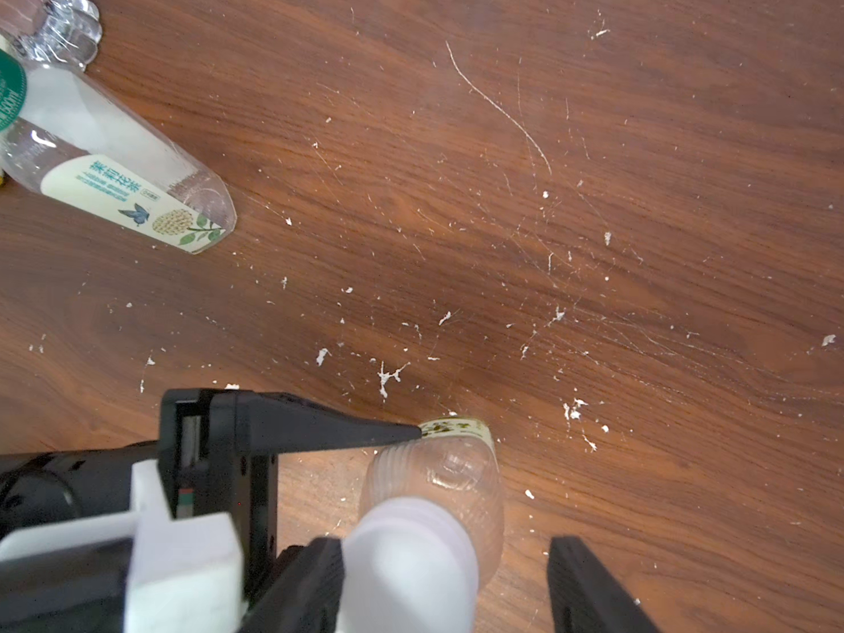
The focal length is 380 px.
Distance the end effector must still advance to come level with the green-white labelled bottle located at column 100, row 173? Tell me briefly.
18.5 cm more.
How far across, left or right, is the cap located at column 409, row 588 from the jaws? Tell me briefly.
Best guess: 0.6 cm to the left.
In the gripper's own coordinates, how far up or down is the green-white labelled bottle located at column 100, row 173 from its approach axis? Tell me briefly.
Move 6.9 cm up.
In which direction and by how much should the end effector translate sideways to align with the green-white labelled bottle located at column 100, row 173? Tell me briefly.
About 20.2 cm to the left.
